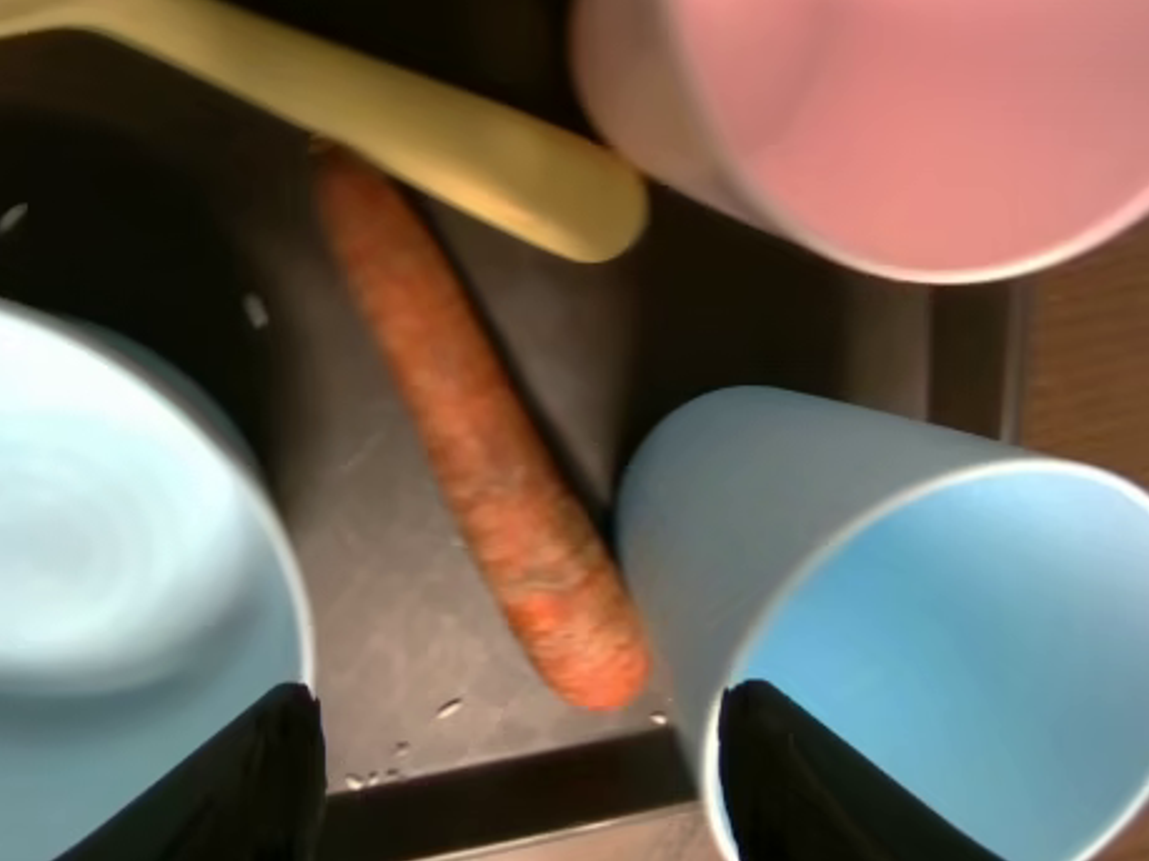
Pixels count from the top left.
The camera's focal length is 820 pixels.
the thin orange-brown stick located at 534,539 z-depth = 16 centimetres
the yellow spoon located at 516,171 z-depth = 15 centimetres
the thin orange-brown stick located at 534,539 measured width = 2 centimetres
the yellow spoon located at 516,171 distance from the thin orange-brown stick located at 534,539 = 7 centimetres
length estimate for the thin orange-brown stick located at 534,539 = 13 centimetres
